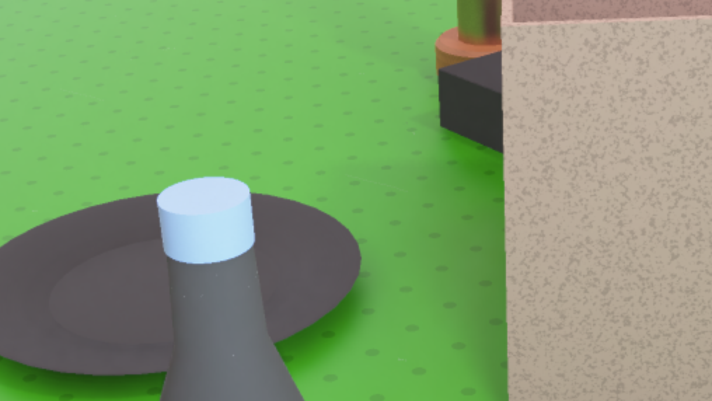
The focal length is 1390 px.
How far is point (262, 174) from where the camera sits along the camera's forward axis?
1063 mm

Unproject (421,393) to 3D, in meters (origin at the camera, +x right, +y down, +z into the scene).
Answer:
(0.036, 0.106, 0.762)

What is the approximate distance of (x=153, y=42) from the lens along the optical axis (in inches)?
54.94

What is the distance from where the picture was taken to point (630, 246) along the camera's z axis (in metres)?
0.667

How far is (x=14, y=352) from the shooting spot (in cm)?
80.3

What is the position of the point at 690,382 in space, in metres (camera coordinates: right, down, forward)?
(0.167, 0.091, 0.694)

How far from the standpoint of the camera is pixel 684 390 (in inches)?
27.42

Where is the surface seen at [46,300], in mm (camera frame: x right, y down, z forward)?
(-198, 64, 883)

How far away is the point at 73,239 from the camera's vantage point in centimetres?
95.2

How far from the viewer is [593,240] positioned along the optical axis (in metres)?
0.668

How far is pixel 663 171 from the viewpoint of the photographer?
650 mm

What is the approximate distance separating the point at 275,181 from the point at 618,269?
16.64 inches

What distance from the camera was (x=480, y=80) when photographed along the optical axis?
1.076 metres
